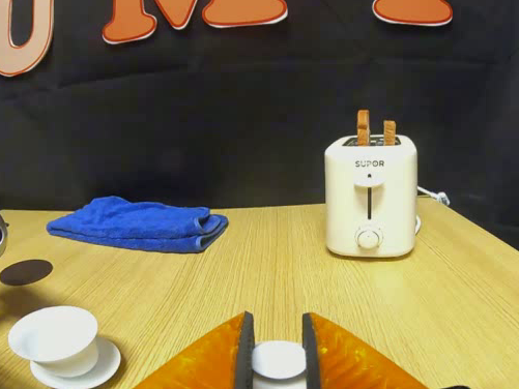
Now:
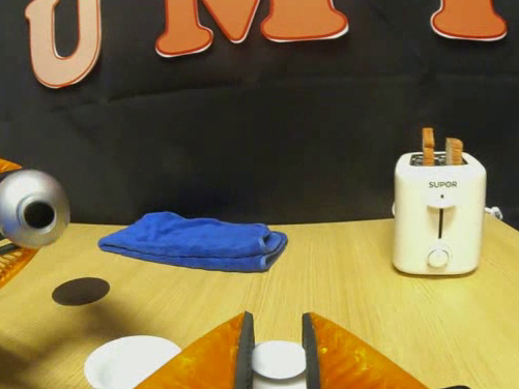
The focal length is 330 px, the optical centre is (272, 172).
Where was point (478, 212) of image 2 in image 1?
[409, 193]
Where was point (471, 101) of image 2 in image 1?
[414, 86]
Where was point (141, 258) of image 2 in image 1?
[84, 240]
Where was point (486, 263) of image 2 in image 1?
[423, 246]
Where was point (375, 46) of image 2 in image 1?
[315, 30]
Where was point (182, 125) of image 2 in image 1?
[126, 110]
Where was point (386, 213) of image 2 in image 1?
[321, 194]
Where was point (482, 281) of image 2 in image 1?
[416, 265]
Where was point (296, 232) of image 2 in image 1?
[237, 215]
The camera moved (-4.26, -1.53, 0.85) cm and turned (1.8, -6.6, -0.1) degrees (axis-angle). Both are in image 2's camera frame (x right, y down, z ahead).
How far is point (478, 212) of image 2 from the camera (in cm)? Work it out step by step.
In image 1: (409, 193)
Lens distortion: too large to triangulate
Estimated depth ≈ 33.5 cm
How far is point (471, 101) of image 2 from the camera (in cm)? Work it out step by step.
In image 1: (414, 86)
Lens distortion: too large to triangulate
Estimated depth ≈ 50.1 cm
